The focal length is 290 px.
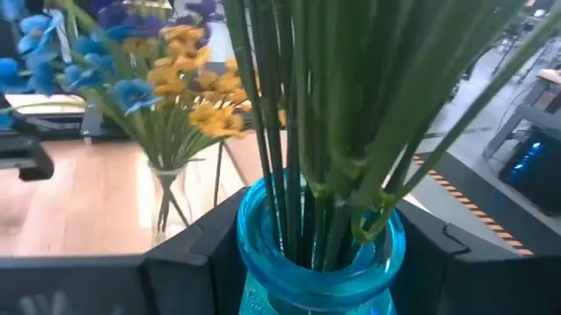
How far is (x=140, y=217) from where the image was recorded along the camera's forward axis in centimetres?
42.5

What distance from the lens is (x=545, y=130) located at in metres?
1.802

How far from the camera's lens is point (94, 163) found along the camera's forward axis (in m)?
0.493

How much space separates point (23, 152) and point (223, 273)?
32.1 centimetres

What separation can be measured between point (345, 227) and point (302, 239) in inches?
0.65

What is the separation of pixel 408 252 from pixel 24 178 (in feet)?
1.252

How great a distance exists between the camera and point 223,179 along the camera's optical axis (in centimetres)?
52.8

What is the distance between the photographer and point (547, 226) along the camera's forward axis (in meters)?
1.735

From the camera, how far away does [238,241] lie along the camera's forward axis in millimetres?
81

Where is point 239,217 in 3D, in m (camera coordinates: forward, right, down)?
(0.082, -0.012, 0.017)

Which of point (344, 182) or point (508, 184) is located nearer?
point (344, 182)

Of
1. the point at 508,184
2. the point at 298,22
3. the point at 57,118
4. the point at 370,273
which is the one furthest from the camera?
the point at 508,184

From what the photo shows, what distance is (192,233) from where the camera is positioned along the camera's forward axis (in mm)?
69

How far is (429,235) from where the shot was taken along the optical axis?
0.226 feet

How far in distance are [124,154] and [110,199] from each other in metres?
0.114

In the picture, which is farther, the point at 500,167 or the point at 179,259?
the point at 500,167

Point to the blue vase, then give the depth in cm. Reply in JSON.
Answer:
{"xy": [320, 254], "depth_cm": 7.6}

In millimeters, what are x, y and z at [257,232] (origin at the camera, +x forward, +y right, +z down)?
(84, -7, 22)
